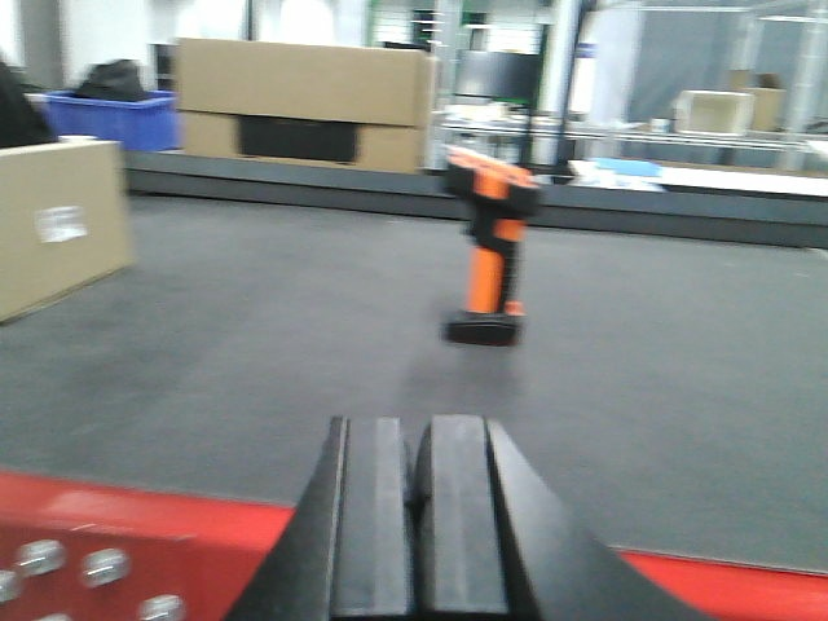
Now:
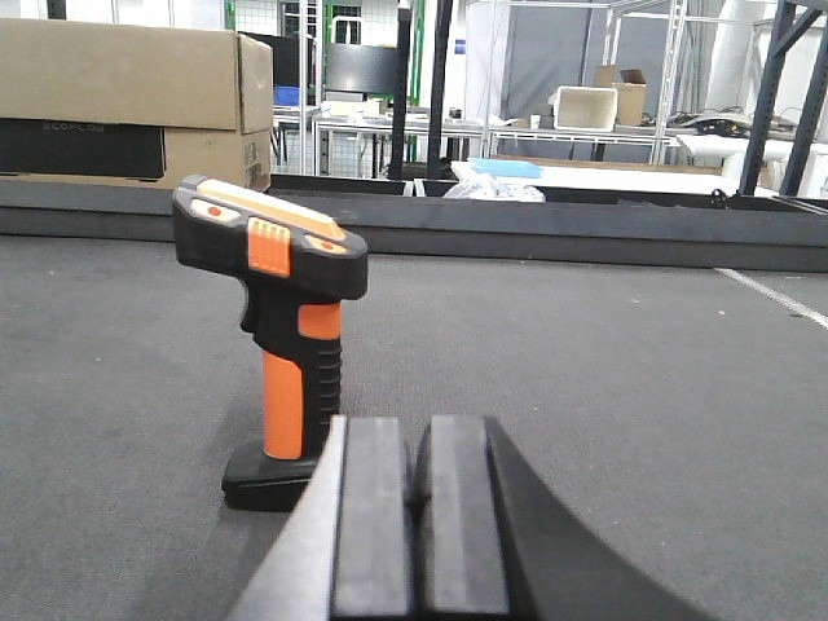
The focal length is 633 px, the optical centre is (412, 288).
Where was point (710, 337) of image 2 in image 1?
[783, 296]
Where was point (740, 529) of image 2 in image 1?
[765, 400]
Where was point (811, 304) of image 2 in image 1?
out of view
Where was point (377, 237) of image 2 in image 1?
hidden
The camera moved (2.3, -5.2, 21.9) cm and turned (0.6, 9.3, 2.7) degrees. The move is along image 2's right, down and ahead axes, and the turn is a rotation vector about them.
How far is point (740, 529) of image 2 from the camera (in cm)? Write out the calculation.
In image 1: (765, 400)
Lens distortion: small
Without the rotation = (765, 400) rotated by (-0.6, -9.3, -2.7) degrees = (646, 385)
Shift in y = 385 − 529 = -144 px
Pixels from centre = 385 − 288 = 97 px
Depth = (focal length × move down − pixels from centre × move ahead) ÷ shift = (633 × (-5.2) − 97 × 21.9) ÷ (-144) = (-3291.6 − 2124.3) ÷ (-144) = -5415.9 ÷ (-144) = 37.6 cm
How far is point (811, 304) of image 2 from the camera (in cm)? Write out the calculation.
In image 1: out of view, so can't triangulate
Depth ≈ 82.6 cm
